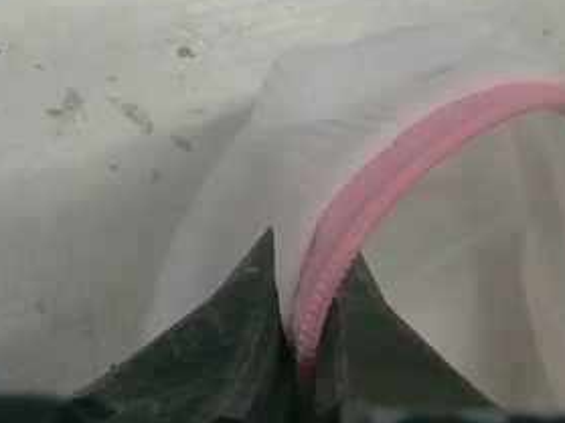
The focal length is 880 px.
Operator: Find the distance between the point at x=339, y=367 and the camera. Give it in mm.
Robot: About 88 mm from the camera.
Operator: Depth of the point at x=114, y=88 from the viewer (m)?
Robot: Depth: 0.208 m.
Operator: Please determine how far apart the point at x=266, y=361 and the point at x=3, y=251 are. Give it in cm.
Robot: The distance is about 11.9 cm.
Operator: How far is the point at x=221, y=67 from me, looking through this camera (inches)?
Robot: 8.8 in.
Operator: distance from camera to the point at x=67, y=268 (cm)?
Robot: About 20.2 cm.
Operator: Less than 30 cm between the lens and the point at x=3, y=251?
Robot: Yep.
